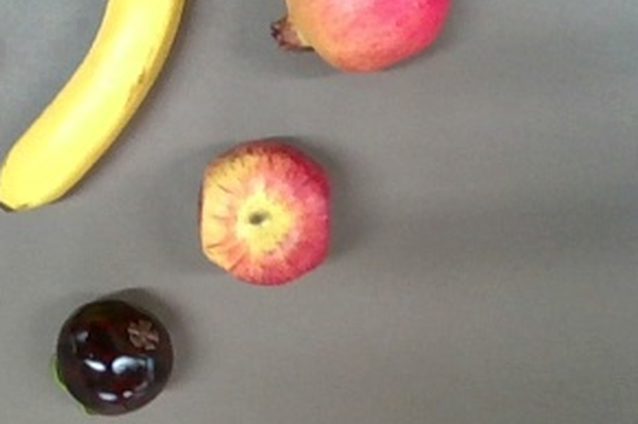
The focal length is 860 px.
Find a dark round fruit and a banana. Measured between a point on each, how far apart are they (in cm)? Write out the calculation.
Dark round fruit: at (115, 346), depth ≈ 42.9 cm
Banana: at (86, 115), depth ≈ 41.8 cm
Offset in the image plane ≈ 11.6 cm
Depth offset = 42.9 - 41.8 = 1.1 cm
Total distance = √(offset in the image plane² + depth offset²) = √(11.6² + 1.1²) = 11.7 cm
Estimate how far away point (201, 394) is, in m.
0.485
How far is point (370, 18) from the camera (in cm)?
37.9
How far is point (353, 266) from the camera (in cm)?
47.2
